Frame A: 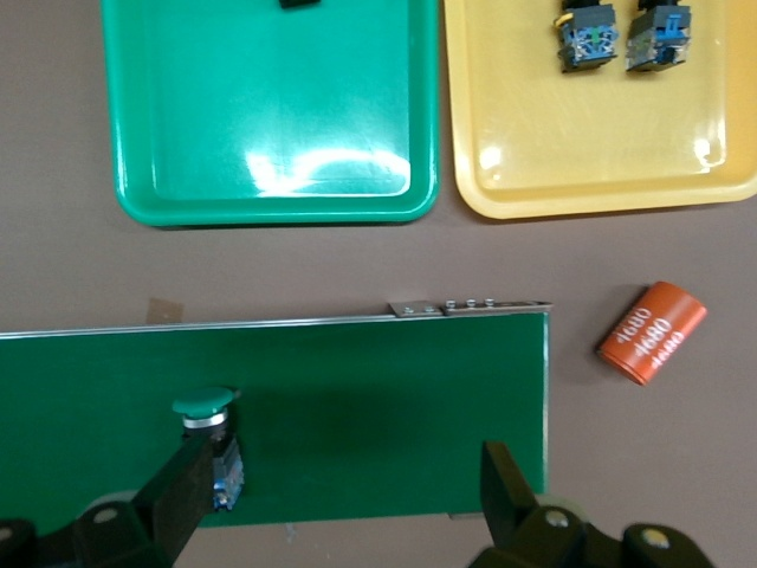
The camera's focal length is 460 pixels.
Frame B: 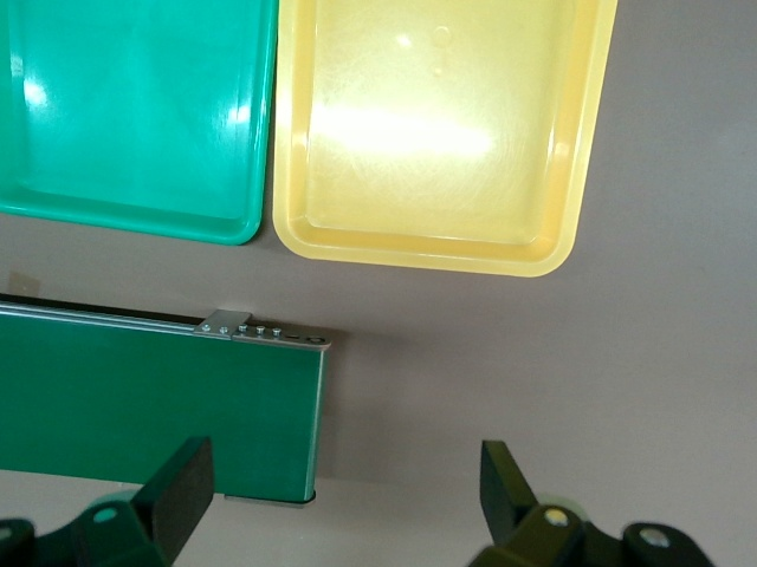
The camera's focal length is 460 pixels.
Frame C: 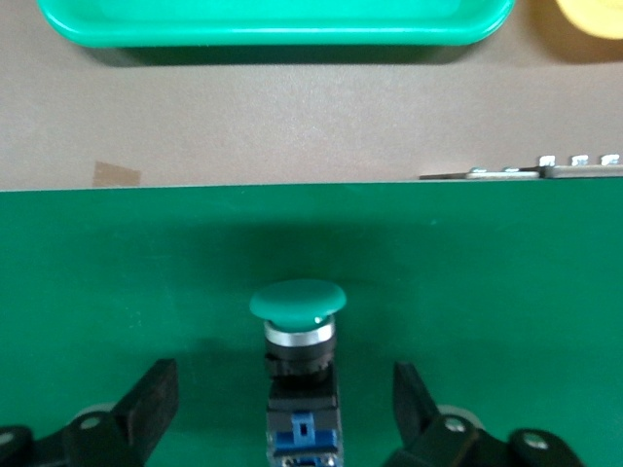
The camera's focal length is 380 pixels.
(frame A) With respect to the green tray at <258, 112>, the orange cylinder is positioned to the right in the frame.
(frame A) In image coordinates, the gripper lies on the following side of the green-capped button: right.
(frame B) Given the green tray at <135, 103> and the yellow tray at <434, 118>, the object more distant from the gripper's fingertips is the green tray.
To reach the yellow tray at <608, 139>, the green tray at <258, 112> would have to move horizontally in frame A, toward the right.
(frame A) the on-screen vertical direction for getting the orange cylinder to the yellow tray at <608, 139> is up
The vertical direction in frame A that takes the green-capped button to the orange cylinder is up.
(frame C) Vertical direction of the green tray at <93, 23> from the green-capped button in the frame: up
